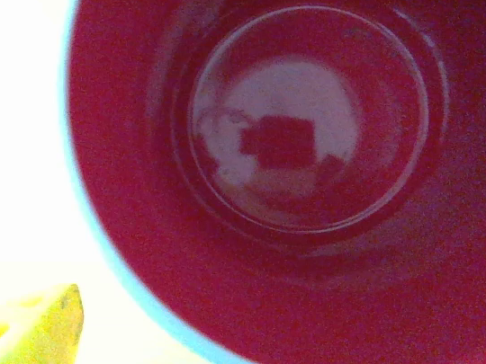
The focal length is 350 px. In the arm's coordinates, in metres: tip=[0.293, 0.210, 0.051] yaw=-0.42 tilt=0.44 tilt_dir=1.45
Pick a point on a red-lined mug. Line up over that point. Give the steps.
Red-lined mug: at (277, 110)
Going straight down, the gripper lands at: (215, 262)
Gap right in the image ≈ 0.022 m
Gap up in the image ≈ 0.054 m
Image right, in the arm's axes = (cos(yaw), sin(yaw)) = (cos(-0.42), sin(-0.42)) = (0.913, -0.408)
Image up, in the arm's axes = (-sin(yaw), cos(yaw)) = (0.408, 0.913)
Move = gap right × image right + gap up × image up = 0.022 × (0.913, -0.408) + 0.054 × (0.408, 0.913) = (0.042, 0.040) m
Goal = tip + move = (0.293, 0.210) + (0.042, 0.040) = (0.335, 0.250) m
Length of the move = √(0.042² + 0.040²) = 0.058 m
Already lined up (within 0.02 m)? 0.058 ≥ 0.02, so no
